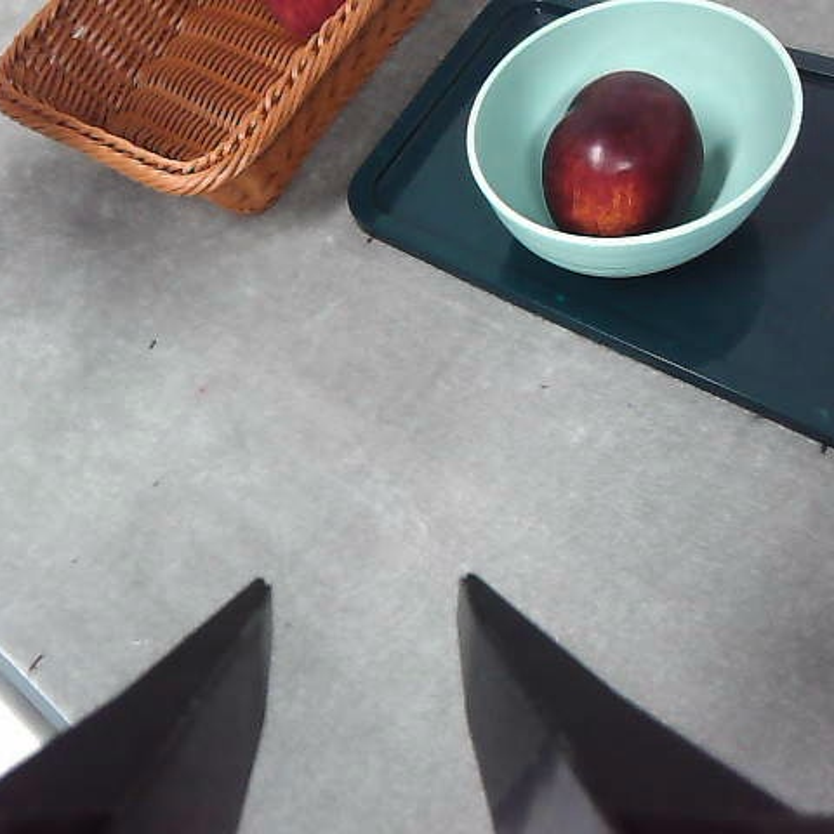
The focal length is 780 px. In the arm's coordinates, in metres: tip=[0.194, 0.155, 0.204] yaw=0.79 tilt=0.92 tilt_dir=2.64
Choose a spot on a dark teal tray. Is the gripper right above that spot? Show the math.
Dark teal tray: at (782, 322)
Going straight down, the gripper lands at: (535, 739)
Offset right in the image ≈ 0.110 m
Offset up in the image ≈ 0.146 m
Image right, in the arm's axes = (cos(yaw), sin(yaw)) = (cos(0.79), sin(0.79)) = (0.704, 0.710)
Image up, in the arm's axes = (-sin(yaw), cos(yaw)) = (-0.710, 0.704)
Move = offset right × image right + offset up × image up = 0.110 × (0.704, 0.710) + 0.146 × (-0.710, 0.704) = (-0.026, 0.181) m
New position = tip + move = (0.194, 0.155) + (-0.026, 0.181) = (0.168, 0.336) m
Length of the move = √((-0.026)² + 0.181²) = 0.183 m
Lined up (within 0.02 m)? 0.183 ≥ 0.02, so no
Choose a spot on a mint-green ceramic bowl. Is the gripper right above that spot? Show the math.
Mint-green ceramic bowl: at (727, 65)
Going straight down, the gripper lands at: (535, 739)
Offset right in the image ≈ 0.107 m
Offset up in the image ≈ 0.239 m
Image right, in the arm's axes = (cos(yaw), sin(yaw)) = (cos(0.79), sin(0.79)) = (0.704, 0.710)
Image up, in the arm's axes = (-sin(yaw), cos(yaw)) = (-0.710, 0.704)
Move = offset right × image right + offset up × image up = 0.107 × (0.704, 0.710) + 0.239 × (-0.710, 0.704) = (-0.094, 0.244) m
New position = tip + move = (0.194, 0.155) + (-0.094, 0.244) = (0.100, 0.399) m
Length of the move = √((-0.094)² + 0.244²) = 0.261 m
Lined up (within 0.02 m)? 0.261 ≥ 0.02, so no
